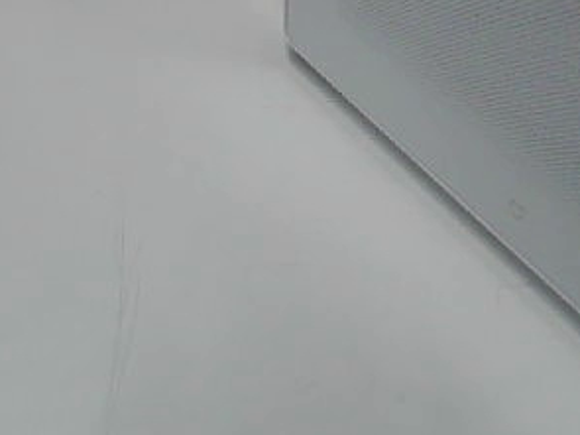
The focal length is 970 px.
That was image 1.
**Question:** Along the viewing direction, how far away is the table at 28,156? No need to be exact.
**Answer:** About 19 in from the camera.

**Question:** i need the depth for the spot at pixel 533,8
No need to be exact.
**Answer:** Looks like 15 in.

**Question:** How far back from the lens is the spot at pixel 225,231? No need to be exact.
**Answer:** It's roughly 18 in from the lens.

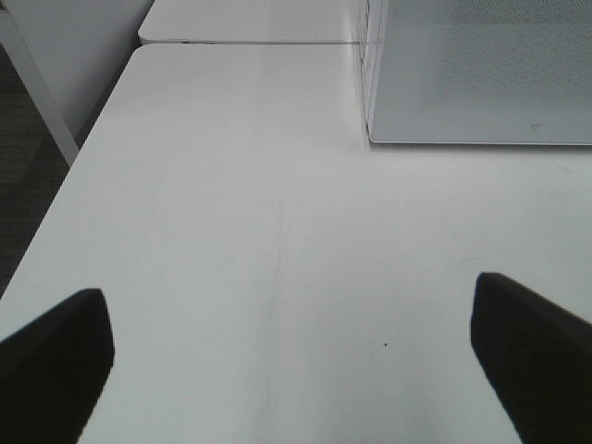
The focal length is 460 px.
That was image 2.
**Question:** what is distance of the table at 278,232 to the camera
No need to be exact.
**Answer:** 18 in from the camera.

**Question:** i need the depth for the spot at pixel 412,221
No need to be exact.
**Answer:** That's 19 in.

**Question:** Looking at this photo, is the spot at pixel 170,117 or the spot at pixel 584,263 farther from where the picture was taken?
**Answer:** The more distant is the spot at pixel 170,117.

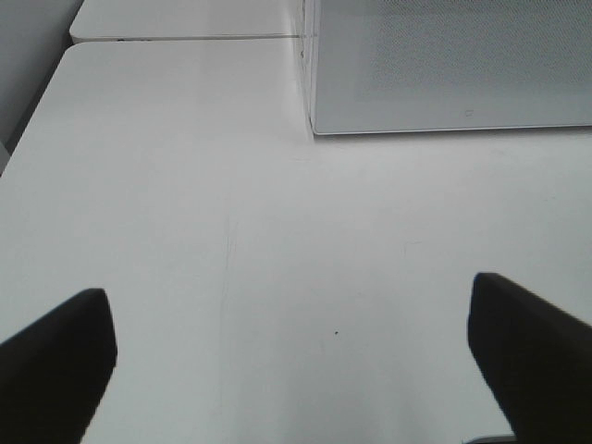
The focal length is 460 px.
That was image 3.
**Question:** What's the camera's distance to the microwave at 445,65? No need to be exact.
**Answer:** Maybe 19 in.

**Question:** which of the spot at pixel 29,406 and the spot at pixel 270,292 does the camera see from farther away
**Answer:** the spot at pixel 270,292

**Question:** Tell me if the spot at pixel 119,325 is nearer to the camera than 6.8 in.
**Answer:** no

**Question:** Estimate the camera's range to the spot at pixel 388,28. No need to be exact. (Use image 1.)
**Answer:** I'd say 18 in.

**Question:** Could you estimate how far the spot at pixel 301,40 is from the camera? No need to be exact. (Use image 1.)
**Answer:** Close to 21 in.

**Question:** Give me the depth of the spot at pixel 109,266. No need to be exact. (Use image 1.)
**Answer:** About 18 in.

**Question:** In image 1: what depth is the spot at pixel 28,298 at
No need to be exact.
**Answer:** Maybe 17 in.

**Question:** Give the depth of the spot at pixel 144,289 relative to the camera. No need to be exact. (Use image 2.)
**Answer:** Roughly 17 in from the viewpoint.

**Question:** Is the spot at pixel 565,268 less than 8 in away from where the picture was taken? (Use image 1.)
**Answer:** no

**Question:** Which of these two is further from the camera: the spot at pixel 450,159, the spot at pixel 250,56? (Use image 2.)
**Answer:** The spot at pixel 250,56, it's more distant.

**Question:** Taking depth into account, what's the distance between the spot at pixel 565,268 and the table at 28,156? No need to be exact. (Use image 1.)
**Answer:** I'd say 11 in.

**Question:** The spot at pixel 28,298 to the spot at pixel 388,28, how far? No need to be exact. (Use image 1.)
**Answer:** approx 8 in

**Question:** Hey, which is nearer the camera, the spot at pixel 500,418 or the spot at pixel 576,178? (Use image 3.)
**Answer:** The spot at pixel 500,418 is nearer.

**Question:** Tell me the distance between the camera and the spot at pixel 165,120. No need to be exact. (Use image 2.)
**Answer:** I'd estimate 24 in.

